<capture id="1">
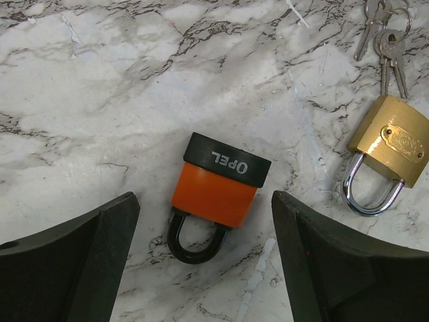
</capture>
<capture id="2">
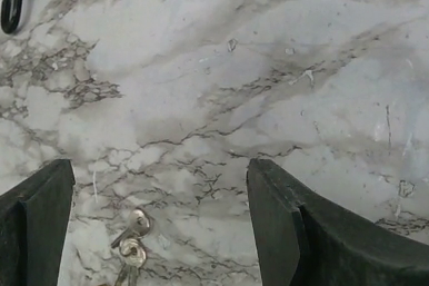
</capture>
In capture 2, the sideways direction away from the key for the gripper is right.
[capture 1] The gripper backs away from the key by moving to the left.
